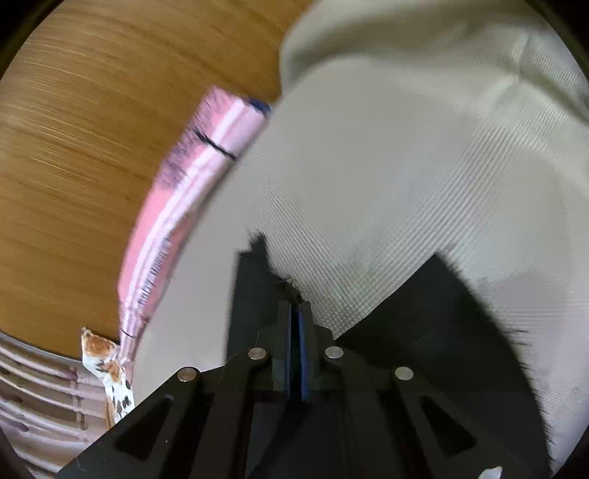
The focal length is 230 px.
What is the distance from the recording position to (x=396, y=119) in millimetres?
162

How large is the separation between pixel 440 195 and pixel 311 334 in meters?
0.12

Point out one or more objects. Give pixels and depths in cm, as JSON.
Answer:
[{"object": "mattress", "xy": [387, 177], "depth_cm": 15.7}, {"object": "pants", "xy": [254, 280], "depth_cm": 23.4}]

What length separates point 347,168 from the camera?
7.42 inches

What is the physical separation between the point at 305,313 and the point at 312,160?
17.3 centimetres

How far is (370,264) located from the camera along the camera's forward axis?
0.493ft

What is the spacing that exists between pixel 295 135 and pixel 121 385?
118.2 centimetres

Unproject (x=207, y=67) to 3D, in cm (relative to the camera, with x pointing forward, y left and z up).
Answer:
(32.0, 17.2, 36.5)

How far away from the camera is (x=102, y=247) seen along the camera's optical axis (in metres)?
0.50

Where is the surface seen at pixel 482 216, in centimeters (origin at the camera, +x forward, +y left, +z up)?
(10.1, -11.4, 2.0)

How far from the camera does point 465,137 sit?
0.374ft

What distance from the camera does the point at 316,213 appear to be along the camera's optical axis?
20.0 cm

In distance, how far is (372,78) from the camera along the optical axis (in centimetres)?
19.6

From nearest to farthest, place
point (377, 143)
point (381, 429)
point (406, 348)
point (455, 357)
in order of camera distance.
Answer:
1. point (381, 429)
2. point (455, 357)
3. point (406, 348)
4. point (377, 143)

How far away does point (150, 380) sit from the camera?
0.44m

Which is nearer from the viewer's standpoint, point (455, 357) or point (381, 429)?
point (381, 429)

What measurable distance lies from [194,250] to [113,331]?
0.81 meters
